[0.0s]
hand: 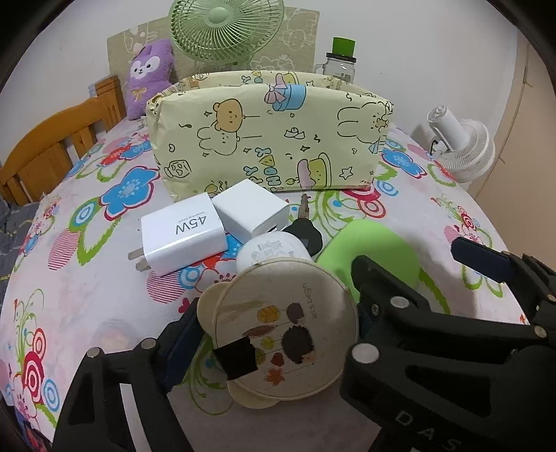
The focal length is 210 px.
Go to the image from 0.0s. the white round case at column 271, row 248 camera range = 0.122 m
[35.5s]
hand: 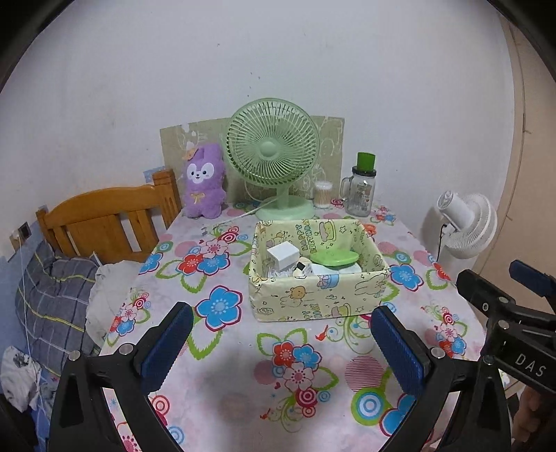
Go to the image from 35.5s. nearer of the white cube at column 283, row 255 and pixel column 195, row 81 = the white cube at column 283, row 255
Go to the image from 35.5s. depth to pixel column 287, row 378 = 0.243 m
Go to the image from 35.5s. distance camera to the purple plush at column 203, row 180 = 0.570 m
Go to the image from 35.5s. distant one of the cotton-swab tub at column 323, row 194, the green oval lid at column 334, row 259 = the cotton-swab tub
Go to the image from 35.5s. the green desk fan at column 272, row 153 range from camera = 0.425 m
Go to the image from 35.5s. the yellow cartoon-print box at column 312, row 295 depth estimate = 0.277 m
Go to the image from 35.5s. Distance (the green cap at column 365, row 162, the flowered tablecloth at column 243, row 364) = 0.553 m
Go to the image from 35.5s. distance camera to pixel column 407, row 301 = 0.336 m
